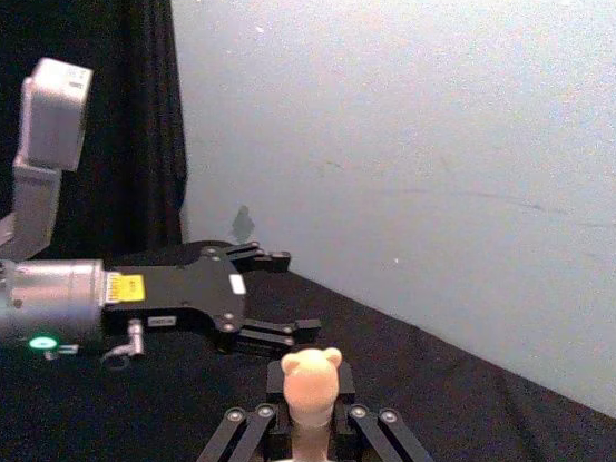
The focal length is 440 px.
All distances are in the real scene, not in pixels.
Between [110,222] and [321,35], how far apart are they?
585 millimetres

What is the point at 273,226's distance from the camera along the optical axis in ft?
2.412

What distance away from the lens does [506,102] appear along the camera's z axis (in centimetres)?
43.6

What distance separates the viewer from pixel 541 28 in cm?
40.3

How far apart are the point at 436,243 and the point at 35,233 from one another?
0.414m

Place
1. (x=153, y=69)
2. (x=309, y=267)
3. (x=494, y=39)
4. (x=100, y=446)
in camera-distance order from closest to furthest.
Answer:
(x=100, y=446) < (x=494, y=39) < (x=309, y=267) < (x=153, y=69)

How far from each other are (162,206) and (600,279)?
76.8cm

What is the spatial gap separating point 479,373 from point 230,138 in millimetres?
550

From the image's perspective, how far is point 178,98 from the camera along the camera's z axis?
87.8cm

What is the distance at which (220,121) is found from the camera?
796 millimetres

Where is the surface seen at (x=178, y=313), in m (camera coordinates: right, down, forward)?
(-0.088, 0.056, 0.294)

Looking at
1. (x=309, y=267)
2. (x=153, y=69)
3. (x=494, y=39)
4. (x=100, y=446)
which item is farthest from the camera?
(x=153, y=69)

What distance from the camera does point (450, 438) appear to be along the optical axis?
0.368 meters

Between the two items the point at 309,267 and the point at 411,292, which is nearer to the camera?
the point at 411,292

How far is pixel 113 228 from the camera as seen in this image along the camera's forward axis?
0.907 m

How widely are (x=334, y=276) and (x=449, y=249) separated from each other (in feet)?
0.630

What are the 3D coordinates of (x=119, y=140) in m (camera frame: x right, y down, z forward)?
(-0.384, -0.184, 0.876)

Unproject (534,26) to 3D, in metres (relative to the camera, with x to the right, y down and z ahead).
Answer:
(0.206, -0.187, 0.407)

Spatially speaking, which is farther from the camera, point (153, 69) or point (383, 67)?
point (153, 69)

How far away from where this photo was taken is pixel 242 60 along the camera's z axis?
28.35 inches

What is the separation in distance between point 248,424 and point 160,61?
0.866m

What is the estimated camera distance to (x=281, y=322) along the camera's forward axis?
1.809ft

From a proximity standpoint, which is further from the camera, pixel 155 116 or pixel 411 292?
pixel 155 116
